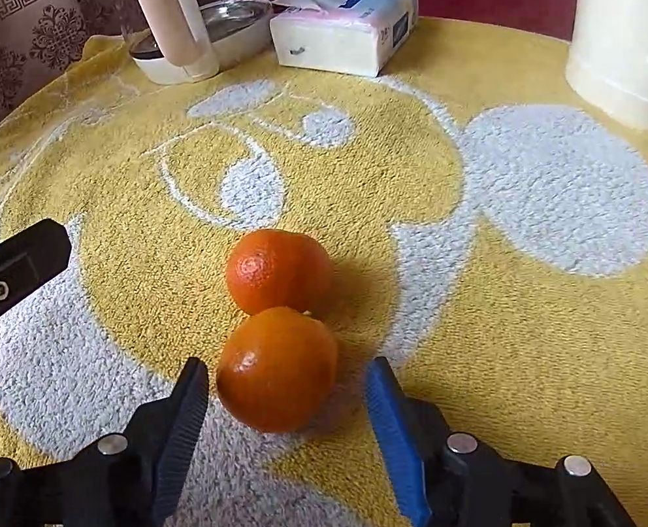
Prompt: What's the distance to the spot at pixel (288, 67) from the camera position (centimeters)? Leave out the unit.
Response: 31.2

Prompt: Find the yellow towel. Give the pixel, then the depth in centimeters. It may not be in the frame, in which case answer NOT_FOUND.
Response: (516, 361), 13.7 centimetres

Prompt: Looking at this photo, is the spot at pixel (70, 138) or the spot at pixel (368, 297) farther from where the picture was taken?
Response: spot at pixel (70, 138)

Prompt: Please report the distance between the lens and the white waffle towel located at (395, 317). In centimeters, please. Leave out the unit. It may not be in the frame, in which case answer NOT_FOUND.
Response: NOT_FOUND

